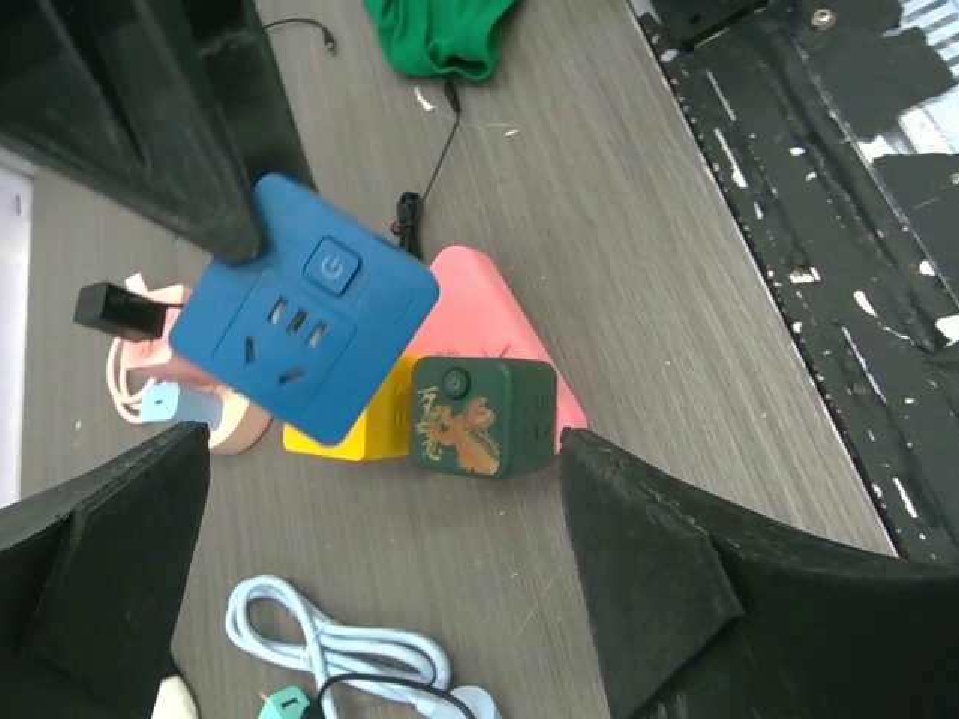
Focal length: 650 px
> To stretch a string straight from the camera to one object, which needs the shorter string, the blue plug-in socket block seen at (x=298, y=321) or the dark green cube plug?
The blue plug-in socket block.
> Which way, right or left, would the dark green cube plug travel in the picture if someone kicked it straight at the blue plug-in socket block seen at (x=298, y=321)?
Left.
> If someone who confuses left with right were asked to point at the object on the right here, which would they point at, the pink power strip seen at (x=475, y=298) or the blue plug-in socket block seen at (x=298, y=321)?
The blue plug-in socket block.
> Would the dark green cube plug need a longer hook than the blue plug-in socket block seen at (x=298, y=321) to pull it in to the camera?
Yes.
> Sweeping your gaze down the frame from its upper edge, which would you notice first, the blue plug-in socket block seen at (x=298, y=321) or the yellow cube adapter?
The blue plug-in socket block.
